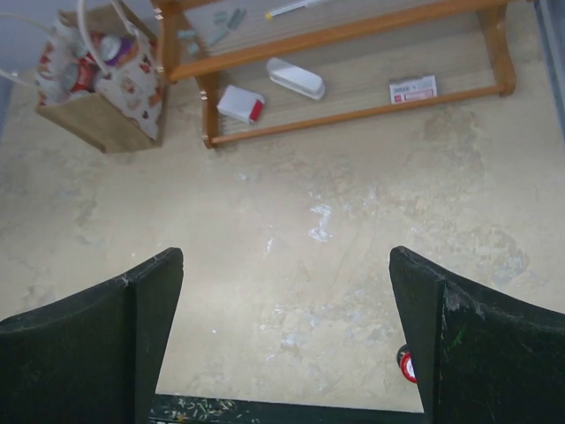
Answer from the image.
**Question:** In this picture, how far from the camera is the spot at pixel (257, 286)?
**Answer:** ~54.9 cm

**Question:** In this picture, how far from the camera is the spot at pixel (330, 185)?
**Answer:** ~55.8 cm

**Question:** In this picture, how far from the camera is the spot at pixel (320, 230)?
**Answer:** ~54.5 cm

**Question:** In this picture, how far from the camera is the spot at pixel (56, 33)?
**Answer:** ~61.0 cm

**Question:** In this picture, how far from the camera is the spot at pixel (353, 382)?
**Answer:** ~47.9 cm

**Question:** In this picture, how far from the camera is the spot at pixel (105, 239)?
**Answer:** ~64.8 cm

